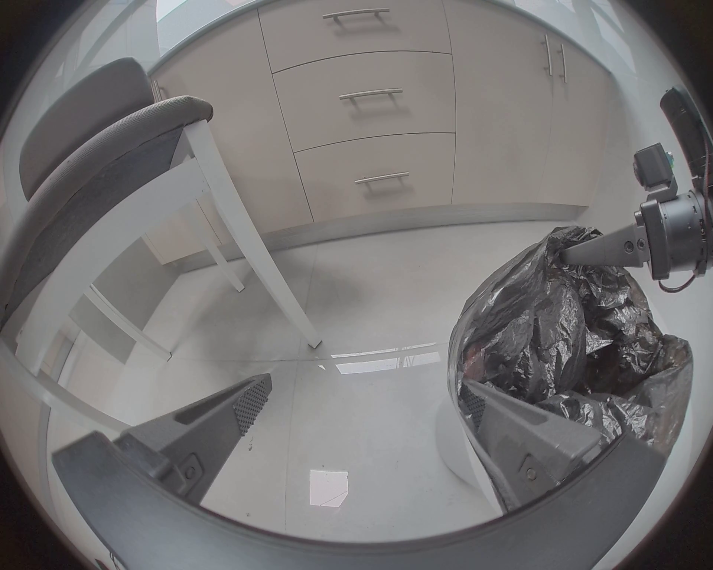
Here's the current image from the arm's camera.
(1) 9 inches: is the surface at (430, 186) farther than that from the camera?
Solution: yes
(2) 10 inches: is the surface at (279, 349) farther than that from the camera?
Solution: yes
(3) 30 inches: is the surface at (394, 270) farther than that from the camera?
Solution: no
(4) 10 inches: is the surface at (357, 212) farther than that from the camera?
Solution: yes
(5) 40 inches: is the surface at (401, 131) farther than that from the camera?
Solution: no
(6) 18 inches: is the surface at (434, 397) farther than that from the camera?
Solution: no
